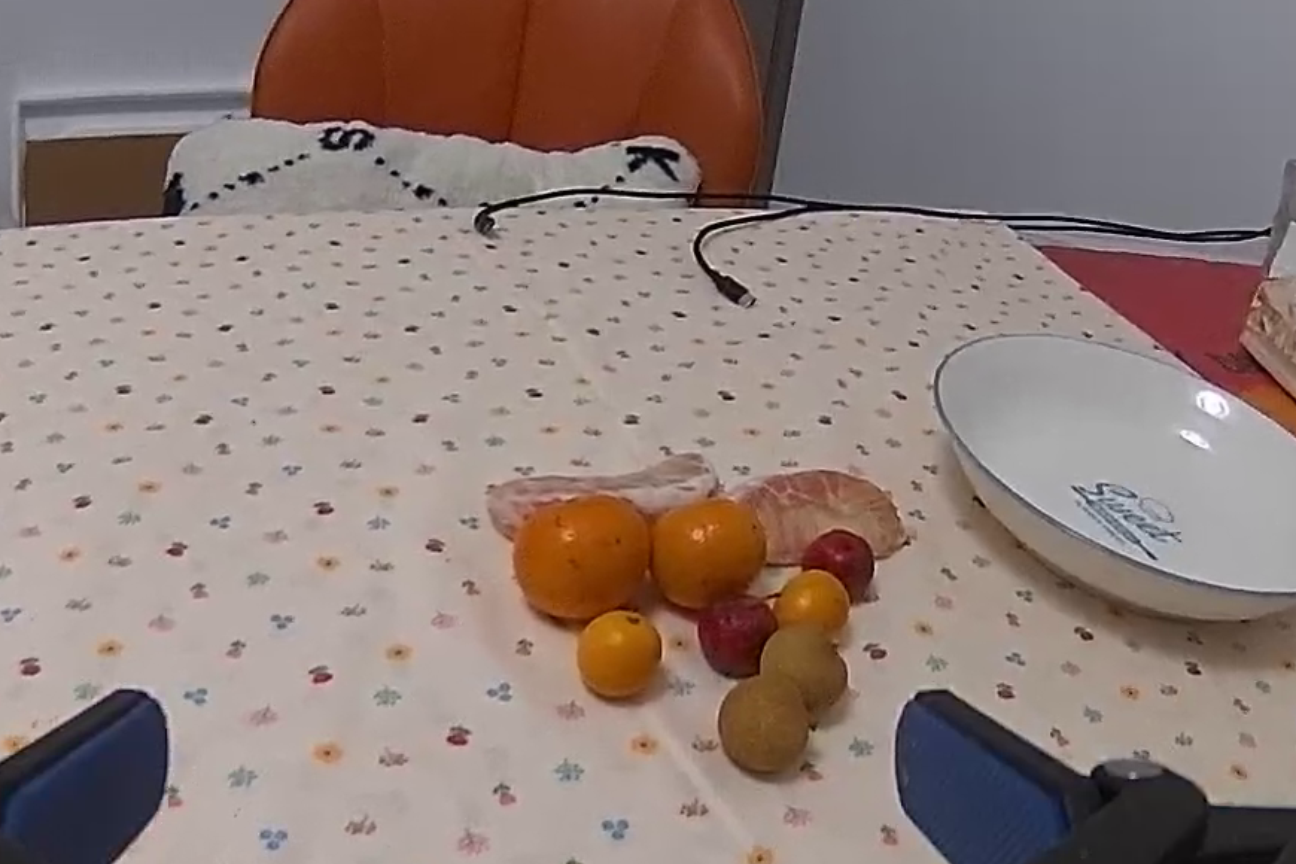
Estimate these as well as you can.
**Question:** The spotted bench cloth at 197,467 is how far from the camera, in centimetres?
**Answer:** 40.6 cm.

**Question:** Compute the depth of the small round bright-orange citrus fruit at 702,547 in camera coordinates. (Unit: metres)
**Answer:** 0.345 m.

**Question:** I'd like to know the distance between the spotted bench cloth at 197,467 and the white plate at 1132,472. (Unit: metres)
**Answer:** 0.405 m.

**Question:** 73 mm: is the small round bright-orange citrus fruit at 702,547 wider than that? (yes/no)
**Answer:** No.

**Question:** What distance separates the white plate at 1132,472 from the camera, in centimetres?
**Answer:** 45.9 cm.

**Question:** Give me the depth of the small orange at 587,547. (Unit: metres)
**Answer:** 0.335 m.

